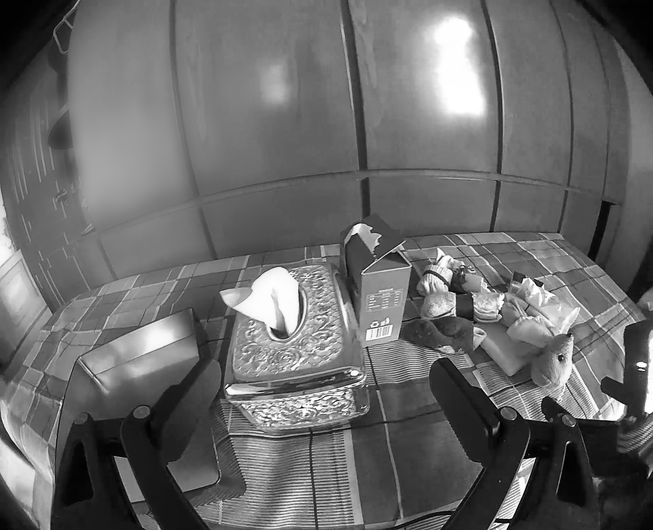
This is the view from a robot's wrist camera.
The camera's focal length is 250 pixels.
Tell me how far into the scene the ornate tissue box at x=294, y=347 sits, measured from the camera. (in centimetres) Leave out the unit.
19.7

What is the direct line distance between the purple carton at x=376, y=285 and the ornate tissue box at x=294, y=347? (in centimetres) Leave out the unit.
11.4

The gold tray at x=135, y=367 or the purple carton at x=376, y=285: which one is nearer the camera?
purple carton

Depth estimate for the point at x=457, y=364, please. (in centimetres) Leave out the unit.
27.6

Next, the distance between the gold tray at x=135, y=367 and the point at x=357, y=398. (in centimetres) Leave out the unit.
36.3

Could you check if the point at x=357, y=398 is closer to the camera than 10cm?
no

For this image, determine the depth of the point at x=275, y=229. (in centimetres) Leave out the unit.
56.7

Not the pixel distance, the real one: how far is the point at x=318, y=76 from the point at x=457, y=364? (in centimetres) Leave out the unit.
56.2

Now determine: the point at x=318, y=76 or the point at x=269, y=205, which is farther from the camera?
point at x=269, y=205

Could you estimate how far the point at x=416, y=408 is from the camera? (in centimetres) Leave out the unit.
23.4

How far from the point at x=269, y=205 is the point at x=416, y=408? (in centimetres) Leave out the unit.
48.5

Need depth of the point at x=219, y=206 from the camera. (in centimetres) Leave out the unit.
52.1

